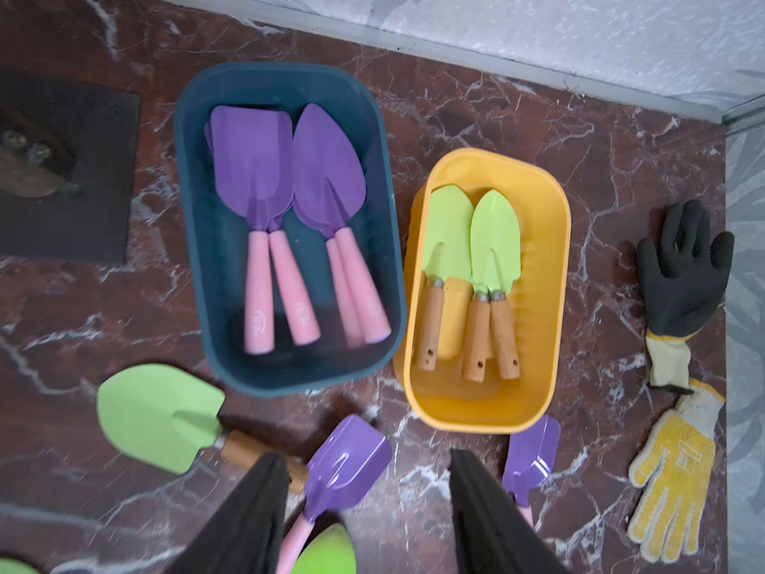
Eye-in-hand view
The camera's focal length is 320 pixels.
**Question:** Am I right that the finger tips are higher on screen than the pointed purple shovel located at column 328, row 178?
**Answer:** no

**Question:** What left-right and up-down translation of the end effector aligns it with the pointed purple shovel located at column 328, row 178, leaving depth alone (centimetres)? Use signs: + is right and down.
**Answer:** (-3.6, -3.5)

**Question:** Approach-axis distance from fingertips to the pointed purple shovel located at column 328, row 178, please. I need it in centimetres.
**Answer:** 25.6

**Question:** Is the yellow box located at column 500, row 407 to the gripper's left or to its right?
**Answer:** right

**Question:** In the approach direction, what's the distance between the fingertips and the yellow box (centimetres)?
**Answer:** 18.5

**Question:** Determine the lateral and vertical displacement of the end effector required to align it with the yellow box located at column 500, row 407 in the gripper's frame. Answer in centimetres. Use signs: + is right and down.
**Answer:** (14.1, 17.2)

